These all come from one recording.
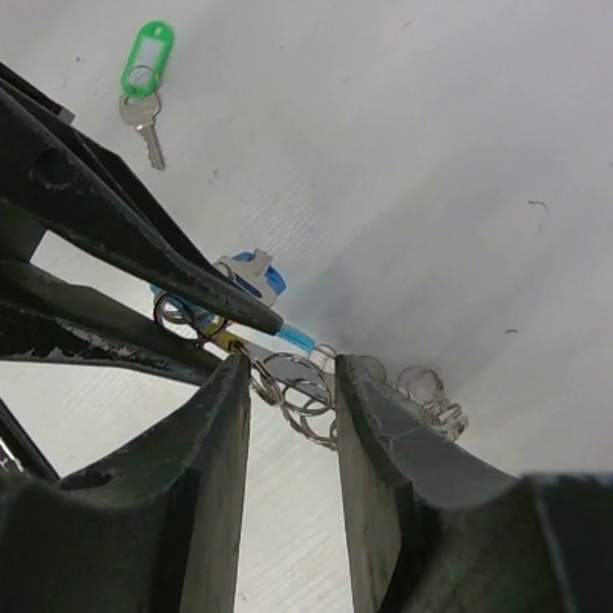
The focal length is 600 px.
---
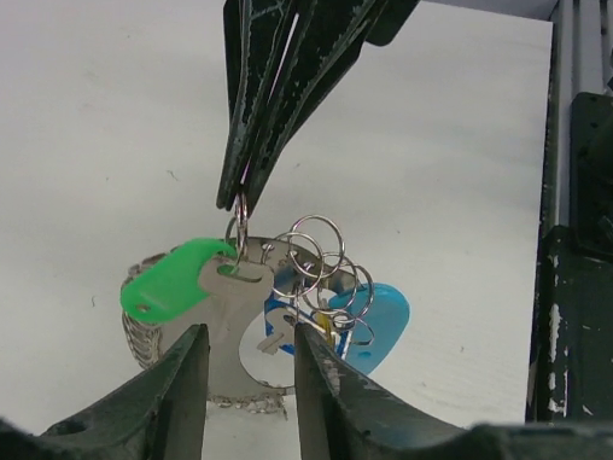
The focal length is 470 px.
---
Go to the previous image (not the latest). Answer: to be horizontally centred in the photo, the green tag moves right.
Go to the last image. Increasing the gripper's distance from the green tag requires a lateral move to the right.
